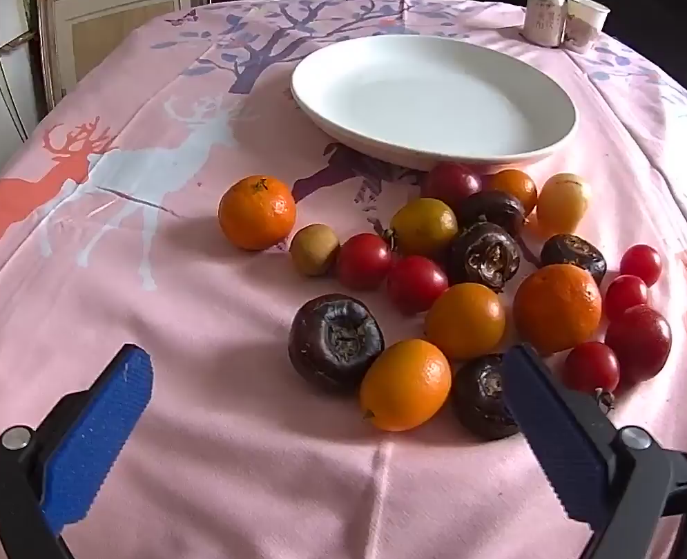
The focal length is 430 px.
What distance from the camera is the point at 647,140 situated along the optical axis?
1.147ft

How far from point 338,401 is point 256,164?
7.84 inches

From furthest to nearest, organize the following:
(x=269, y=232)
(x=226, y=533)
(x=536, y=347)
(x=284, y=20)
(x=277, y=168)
(x=284, y=20) > (x=277, y=168) > (x=269, y=232) > (x=536, y=347) > (x=226, y=533)

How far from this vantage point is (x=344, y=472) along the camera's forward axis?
161 millimetres

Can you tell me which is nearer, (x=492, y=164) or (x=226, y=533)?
(x=226, y=533)

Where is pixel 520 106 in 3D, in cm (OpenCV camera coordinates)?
(17.5, -16.4, 36.5)

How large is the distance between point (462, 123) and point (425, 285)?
20.4cm

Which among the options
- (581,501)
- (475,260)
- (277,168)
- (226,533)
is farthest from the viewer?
(277,168)

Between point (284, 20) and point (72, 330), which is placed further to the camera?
point (284, 20)

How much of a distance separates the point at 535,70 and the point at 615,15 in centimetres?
118.9

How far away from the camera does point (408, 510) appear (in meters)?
0.15

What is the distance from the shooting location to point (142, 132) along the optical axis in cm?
33.7

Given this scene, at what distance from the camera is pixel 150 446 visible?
0.17 m

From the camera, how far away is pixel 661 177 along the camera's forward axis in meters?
0.31

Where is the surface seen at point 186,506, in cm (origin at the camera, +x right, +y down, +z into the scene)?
(-6.1, 9.4, 14.7)

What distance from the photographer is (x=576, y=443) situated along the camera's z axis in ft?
0.24

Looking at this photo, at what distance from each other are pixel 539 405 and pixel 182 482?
0.14 meters

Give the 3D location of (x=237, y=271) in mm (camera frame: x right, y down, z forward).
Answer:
(-61, -4, 239)

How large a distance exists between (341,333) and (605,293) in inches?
6.61

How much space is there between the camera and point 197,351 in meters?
0.20

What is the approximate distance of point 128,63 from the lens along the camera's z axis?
0.46 meters

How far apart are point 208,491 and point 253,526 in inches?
0.95

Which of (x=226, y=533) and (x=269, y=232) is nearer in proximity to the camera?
(x=226, y=533)
